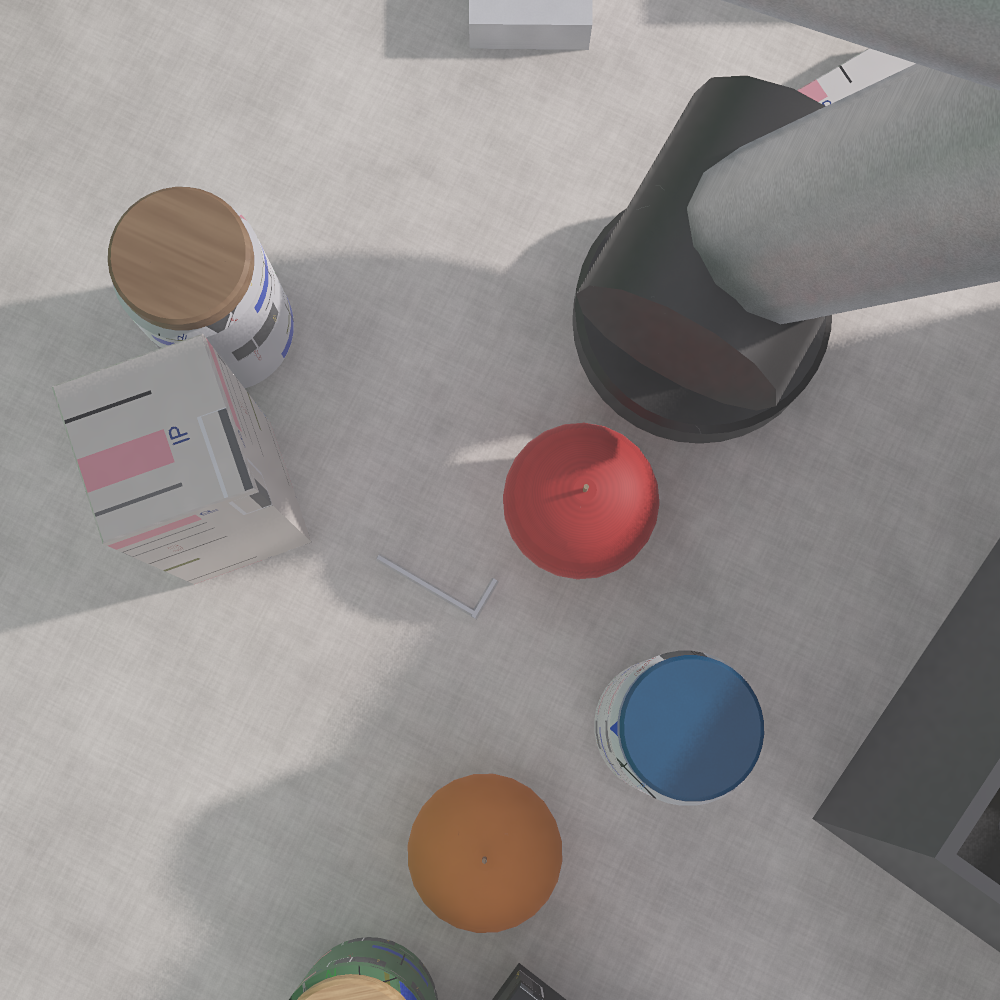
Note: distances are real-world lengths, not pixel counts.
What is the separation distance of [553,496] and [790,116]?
21.5cm

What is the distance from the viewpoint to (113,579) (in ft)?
2.62

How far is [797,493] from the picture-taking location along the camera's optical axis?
31.73 inches

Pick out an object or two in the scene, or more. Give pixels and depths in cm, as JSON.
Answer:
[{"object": "hex key", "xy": [440, 592], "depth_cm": 79.3}]

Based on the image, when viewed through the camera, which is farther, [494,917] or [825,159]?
[494,917]

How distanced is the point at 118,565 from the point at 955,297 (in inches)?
19.32

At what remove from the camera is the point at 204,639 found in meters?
0.79

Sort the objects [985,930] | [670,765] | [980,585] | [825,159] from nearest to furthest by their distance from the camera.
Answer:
[825,159] < [670,765] < [985,930] < [980,585]

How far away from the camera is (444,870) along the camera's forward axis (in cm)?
70.9

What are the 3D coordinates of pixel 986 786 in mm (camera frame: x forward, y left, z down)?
(566, -189, 111)

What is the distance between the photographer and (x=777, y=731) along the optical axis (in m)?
0.79

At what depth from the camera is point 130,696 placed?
0.79m

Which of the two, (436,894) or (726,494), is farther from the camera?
(726,494)

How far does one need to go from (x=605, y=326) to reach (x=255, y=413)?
0.599ft

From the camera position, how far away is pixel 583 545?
2.405ft

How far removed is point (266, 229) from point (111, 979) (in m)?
0.42

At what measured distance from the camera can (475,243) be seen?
827mm

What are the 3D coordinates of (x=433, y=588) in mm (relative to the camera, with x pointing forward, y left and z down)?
(794, 36, 48)
